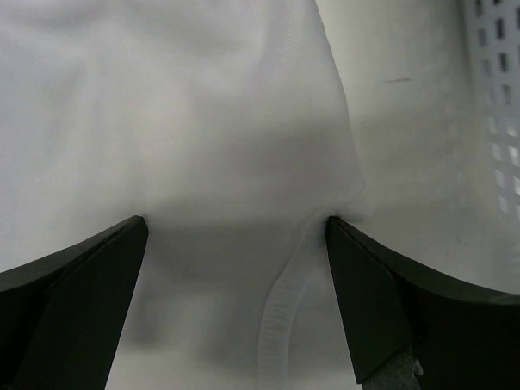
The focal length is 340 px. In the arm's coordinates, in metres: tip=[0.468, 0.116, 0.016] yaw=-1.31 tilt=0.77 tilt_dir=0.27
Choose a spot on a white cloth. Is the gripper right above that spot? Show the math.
White cloth: pixel (176, 101)
Going straight down, the gripper lands at: (235, 225)
Gap right in the picture ≈ -0.025 m
Gap up in the picture ≈ 0.053 m
Picture right, in the arm's axes = (cos(yaw), sin(yaw)) = (cos(-1.31), sin(-1.31)) = (0.258, -0.966)
Picture up, in the arm's axes = (-sin(yaw), cos(yaw)) = (0.966, 0.258)
Move = gap right × picture right + gap up × picture up = -0.025 × (0.258, -0.966) + 0.053 × (0.966, 0.258) = (0.045, 0.038) m
Goal = tip + move = (0.468, 0.116) + (0.045, 0.038) = (0.513, 0.154) m
Length of the move = √(0.045² + 0.038²) = 0.059 m
Lined up (within 0.02 m)? 0.059 ≥ 0.02, so no
